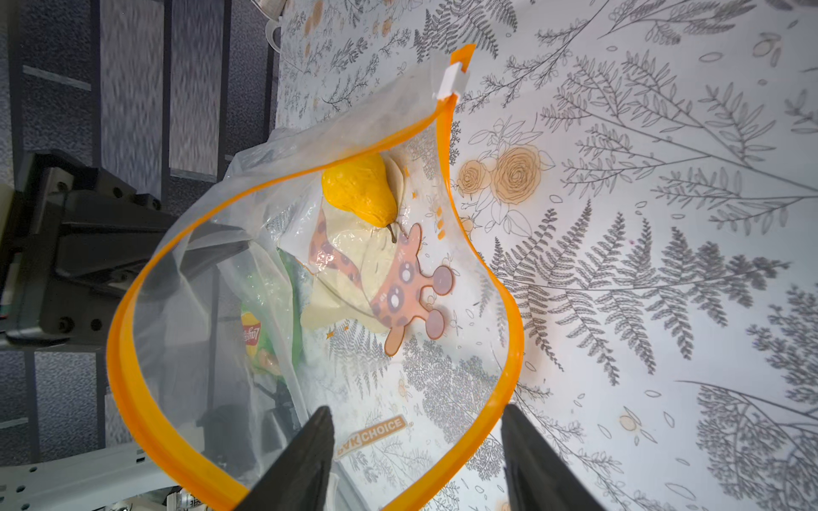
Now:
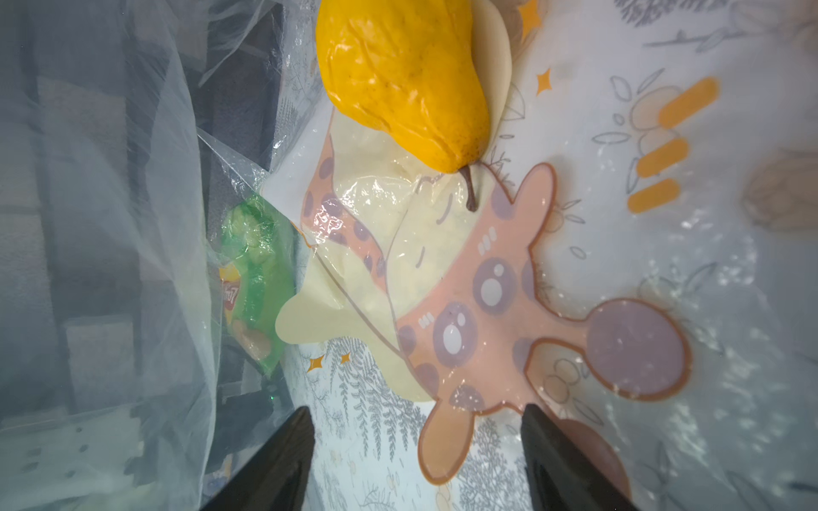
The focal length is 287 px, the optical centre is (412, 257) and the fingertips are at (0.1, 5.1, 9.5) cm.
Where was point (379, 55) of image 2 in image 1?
[348, 187]
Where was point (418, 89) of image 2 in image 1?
[364, 198]
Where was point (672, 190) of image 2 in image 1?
[445, 232]
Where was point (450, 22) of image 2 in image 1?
[375, 176]
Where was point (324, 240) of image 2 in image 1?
[323, 268]
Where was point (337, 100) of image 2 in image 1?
[330, 201]
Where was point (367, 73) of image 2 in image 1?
[343, 193]
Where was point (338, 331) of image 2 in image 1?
[339, 317]
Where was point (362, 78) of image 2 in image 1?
[342, 195]
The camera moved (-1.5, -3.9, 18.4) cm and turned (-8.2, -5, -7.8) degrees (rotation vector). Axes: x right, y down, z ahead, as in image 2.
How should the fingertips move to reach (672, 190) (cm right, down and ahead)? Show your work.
In image 1: (445, 232)
Lens distortion: small
Corrected for the turn = (445, 232) rotated by (8.2, 5, 7.8) degrees = (478, 196)
Parallax in x = 478 - 672 = -194 px
Pixels from centre = 478 - 412 = 66 px
Depth = (focal length · move right - pixels from centre · move ahead) / parallax = (287 · (-1.5) - 66 · 18.4) / (-194) = (-430.5 - 1214.4) / (-194) = -1644.9 / (-194) = 8.5 cm
Right of the camera = (x - centre x) · depth / focal length = (672 - 412) · 8.5 / 287 = 7.7 cm
Down from the camera = (y - centre y) · depth / focal length = (190 - 257) · 8.5 / 287 = -2.0 cm
Offset = (right, down, depth) - fingertips = (7.7, -2.0, 8.5) - (0.1, 5.1, 9.5) = (7.6, -7.1, -1.0) cm
Would closing now pinch that exact spot? no
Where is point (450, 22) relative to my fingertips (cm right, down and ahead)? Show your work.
In image 1: (375, 176)
Lens distortion: small
Corrected for the turn = (375, 176) rotated by (8.2, 5, 7.8) degrees = (414, 127)
Parallax in y = 127 - 22 = 105 px
Pixels from centre = 127 - 257 = -130 px
Depth = (focal length · move down - pixels from centre · move ahead) / parallax = (287 · (-3.9) - (-130) · 18.4) / 105 = (-1119.3 - (-2392)) / 105 = 1272.7 / 105 = 12.1 cm
Right of the camera ≈ 1.6 cm
Down from the camera ≈ -9.3 cm
Offset = (right, down, depth) - fingertips = (1.6, -9.3, 12.1) - (0.1, 5.1, 9.5) = (1.5, -14.4, 2.6) cm
Would closing now pinch that exact spot? no
